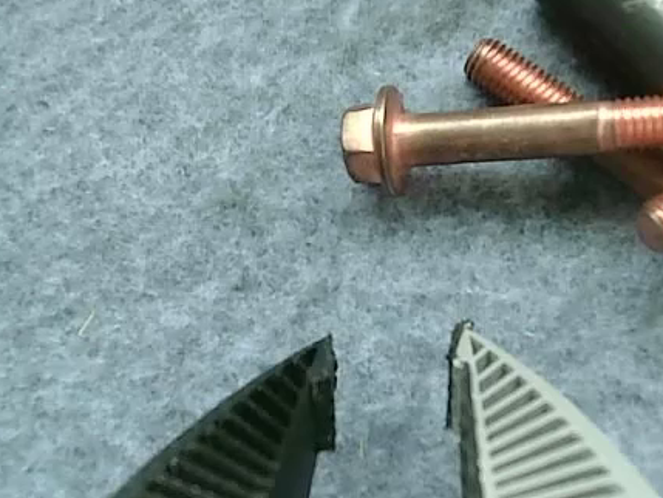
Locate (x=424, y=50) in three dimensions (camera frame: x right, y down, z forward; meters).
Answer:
(0.019, -0.041, 0.143)

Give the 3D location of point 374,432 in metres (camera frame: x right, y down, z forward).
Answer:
(0.009, 0.036, 0.137)

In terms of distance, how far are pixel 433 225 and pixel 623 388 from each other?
0.048 m

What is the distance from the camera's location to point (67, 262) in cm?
15.2

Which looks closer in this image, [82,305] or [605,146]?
[605,146]

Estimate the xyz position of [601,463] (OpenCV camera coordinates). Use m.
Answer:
(0.037, 0.029, 0.093)

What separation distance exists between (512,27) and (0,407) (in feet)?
0.435

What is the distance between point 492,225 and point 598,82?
0.035 metres

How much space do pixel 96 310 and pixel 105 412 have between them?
2.1cm

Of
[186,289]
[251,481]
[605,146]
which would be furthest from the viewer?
[186,289]

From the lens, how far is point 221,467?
98 millimetres

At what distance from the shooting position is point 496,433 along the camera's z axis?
3.93 inches

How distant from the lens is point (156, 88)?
15.2 cm

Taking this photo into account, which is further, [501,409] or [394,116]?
[394,116]

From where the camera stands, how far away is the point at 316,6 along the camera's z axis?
148 mm

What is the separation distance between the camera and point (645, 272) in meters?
0.131

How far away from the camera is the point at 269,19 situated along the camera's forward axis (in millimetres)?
149

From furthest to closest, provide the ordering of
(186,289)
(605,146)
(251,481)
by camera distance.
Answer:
1. (186,289)
2. (605,146)
3. (251,481)

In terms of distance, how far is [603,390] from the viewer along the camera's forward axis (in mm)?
130

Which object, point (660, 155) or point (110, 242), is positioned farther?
point (110, 242)

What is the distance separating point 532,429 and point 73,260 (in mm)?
101

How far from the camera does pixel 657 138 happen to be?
115 mm
